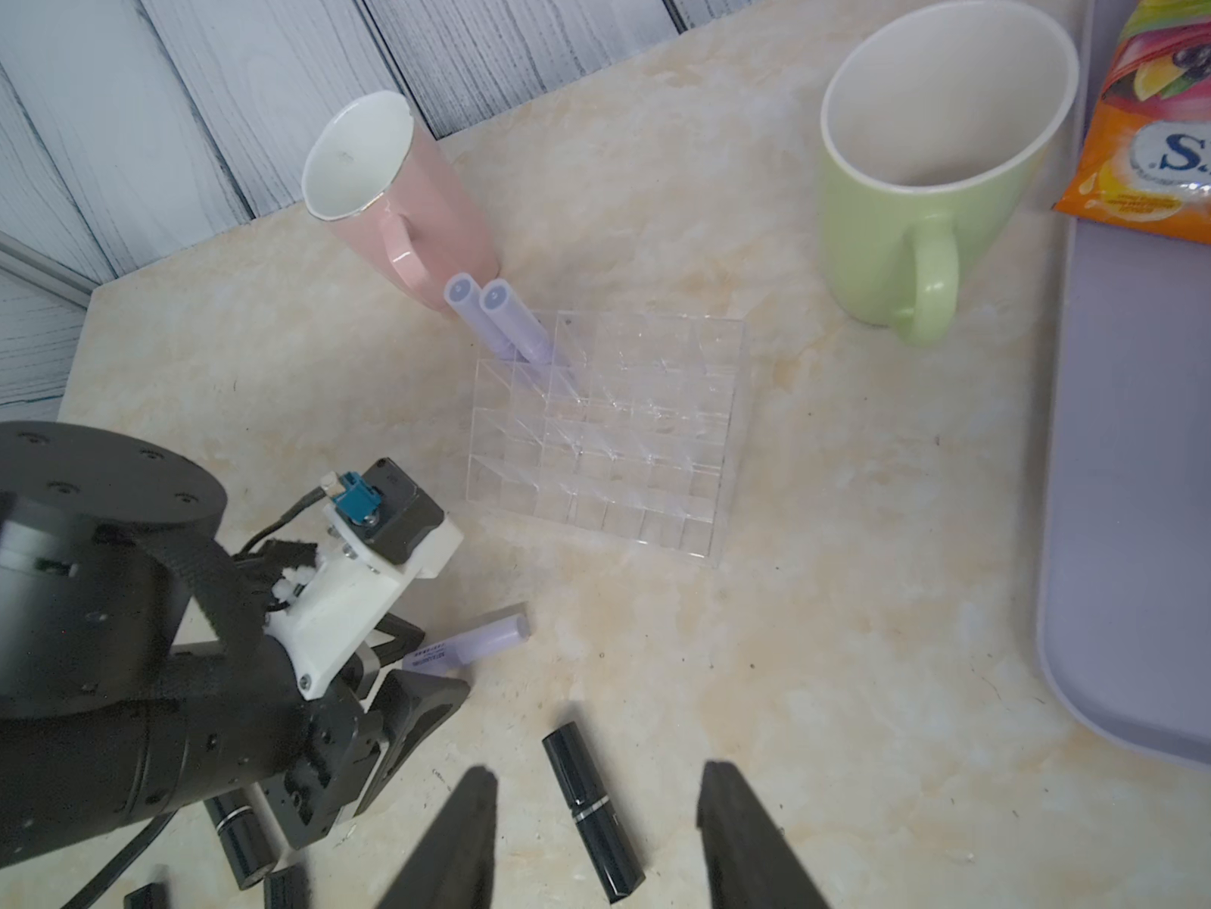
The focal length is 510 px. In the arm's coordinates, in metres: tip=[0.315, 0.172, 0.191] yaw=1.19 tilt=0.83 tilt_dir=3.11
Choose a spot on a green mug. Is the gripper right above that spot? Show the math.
Green mug: at (948, 99)
Spot straight below the gripper: (724, 703)
Gap right in the image ≈ 0.120 m
Gap up in the image ≈ 0.235 m
Image right, in the arm's axes = (cos(yaw), sin(yaw)) = (cos(1.19), sin(1.19)) = (0.372, 0.928)
Image up, in the arm's axes = (-sin(yaw), cos(yaw)) = (-0.928, 0.372)
Move = gap right * image right + gap up * image up = 0.120 * (0.372, 0.928) + 0.235 * (-0.928, 0.372) = (-0.173, 0.199) m
Target = tip + move = (0.315, 0.172) + (-0.173, 0.199) = (0.142, 0.371) m
Distance to move = sqrt((-0.173)^2 + 0.199^2) = 0.264 m
Lined up (within 0.02 m)? 0.264 >= 0.02, so no
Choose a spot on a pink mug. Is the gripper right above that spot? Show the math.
Pink mug: at (409, 210)
Spot straight below the gripper: (724, 703)
Gap right in the image ≈ -0.147 m
Gap up in the image ≈ 0.247 m
Image right, in the arm's axes = (cos(yaw), sin(yaw)) = (cos(1.19), sin(1.19)) = (0.372, 0.928)
Image up, in the arm's axes = (-sin(yaw), cos(yaw)) = (-0.928, 0.372)
Move = gap right * image right + gap up * image up = -0.147 * (0.372, 0.928) + 0.247 * (-0.928, 0.372) = (-0.284, -0.045) m
Target = tip + move = (0.315, 0.172) + (-0.284, -0.045) = (0.031, 0.127) m
Distance to move = sqrt((-0.284)^2 + (-0.045)^2) = 0.288 m
Lined up (within 0.02 m)? 0.288 >= 0.02, so no
